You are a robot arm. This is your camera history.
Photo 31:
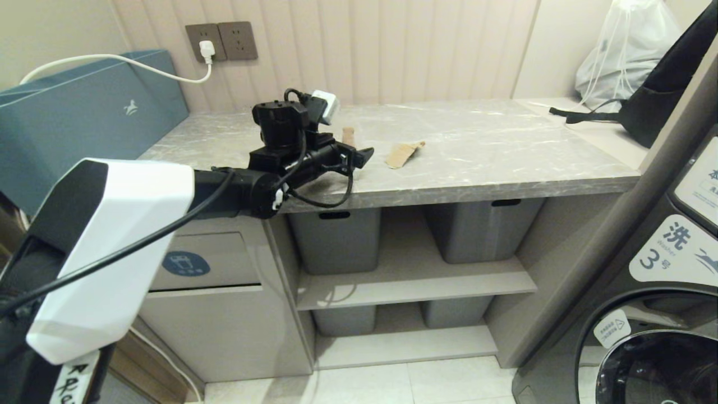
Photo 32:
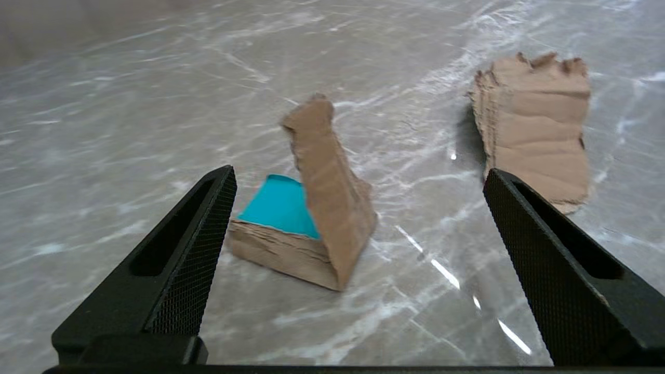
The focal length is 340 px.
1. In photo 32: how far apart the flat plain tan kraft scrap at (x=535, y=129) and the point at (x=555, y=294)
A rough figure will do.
4 inches
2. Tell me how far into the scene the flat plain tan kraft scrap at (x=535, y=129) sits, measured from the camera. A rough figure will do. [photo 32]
6 inches
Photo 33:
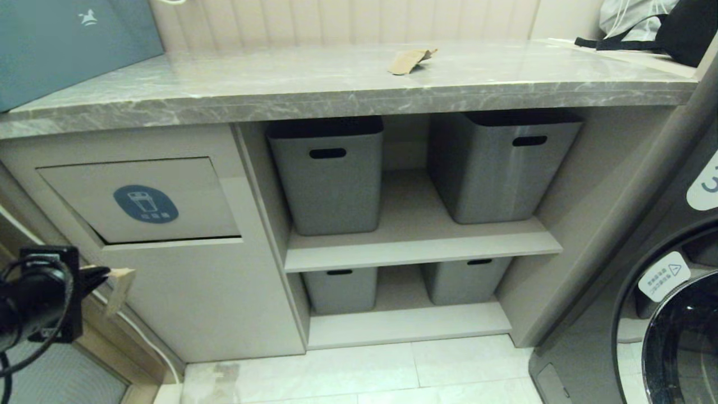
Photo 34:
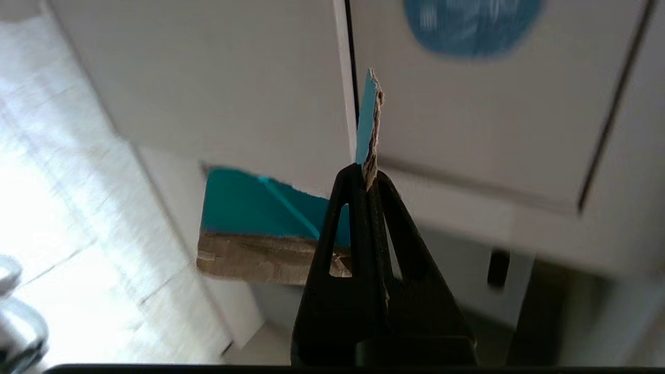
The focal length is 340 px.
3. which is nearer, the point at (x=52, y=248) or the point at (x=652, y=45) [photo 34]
the point at (x=652, y=45)
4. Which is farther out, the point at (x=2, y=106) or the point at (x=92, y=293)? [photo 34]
the point at (x=92, y=293)
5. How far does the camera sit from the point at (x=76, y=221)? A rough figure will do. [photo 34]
24 inches
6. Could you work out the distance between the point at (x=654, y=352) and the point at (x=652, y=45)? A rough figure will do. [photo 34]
9 inches
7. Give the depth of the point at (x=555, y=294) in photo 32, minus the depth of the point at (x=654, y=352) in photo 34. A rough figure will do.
-7 inches
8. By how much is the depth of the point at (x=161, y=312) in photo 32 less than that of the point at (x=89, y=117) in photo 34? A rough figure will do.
21 inches
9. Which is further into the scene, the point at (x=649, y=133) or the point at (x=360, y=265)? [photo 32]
the point at (x=649, y=133)
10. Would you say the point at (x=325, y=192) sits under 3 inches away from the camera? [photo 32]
no
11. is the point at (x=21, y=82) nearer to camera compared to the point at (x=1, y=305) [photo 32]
no
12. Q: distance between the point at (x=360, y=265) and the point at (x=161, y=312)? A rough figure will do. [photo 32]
3 inches
